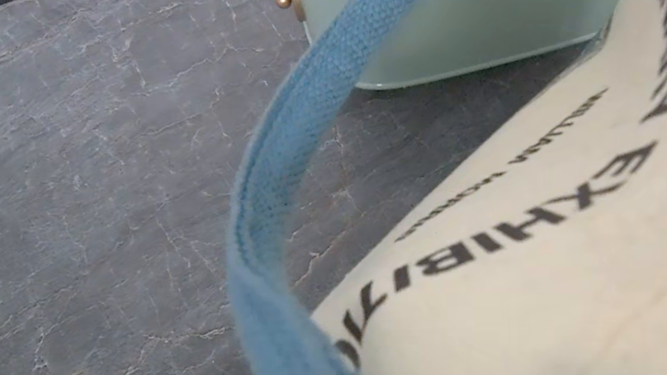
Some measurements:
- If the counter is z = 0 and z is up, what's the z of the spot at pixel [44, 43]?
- About 0.0 centimeters
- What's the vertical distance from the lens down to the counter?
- About 30.4 centimeters
